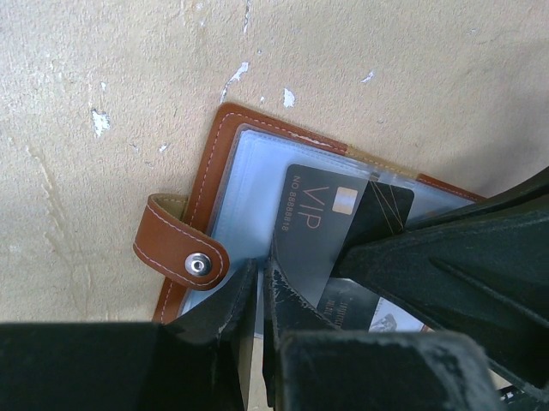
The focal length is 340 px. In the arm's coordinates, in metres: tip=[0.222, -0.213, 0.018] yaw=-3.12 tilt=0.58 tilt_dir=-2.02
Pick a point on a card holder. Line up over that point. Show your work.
Card holder: pixel (226, 220)
Going straight down, the gripper lands at: (256, 256)
Gap right in the image ≈ -0.014 m
Gap up in the image ≈ 0.022 m
Image right, in the arm's axes = (cos(yaw), sin(yaw)) = (cos(-3.12), sin(-3.12)) = (-1.000, -0.022)
Image up, in the arm's axes = (-sin(yaw), cos(yaw)) = (0.022, -1.000)
Move = gap right · image right + gap up · image up = -0.014 · (-1.000, -0.022) + 0.022 · (0.022, -1.000) = (0.014, -0.022) m
Target = tip + move = (0.222, -0.213) + (0.014, -0.022) = (0.236, -0.235) m
Distance to move = √(0.014² + (-0.022)²) = 0.026 m
Lined up to begin with (within 0.02 m)? 0.026 ≥ 0.02, so no
